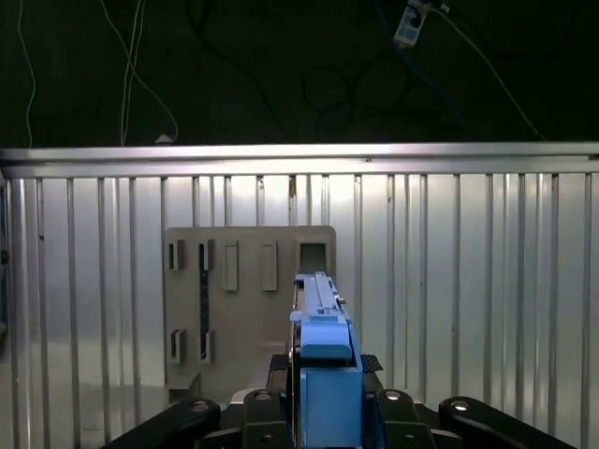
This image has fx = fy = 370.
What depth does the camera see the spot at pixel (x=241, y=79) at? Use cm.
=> 128.1
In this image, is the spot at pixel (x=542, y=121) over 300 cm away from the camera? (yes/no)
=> no
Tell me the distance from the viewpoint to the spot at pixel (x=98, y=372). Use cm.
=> 46.9
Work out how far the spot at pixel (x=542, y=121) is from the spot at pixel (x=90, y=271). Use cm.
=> 142.3
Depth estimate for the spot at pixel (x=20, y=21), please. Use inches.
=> 51.6
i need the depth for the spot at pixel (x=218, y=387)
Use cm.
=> 45.8
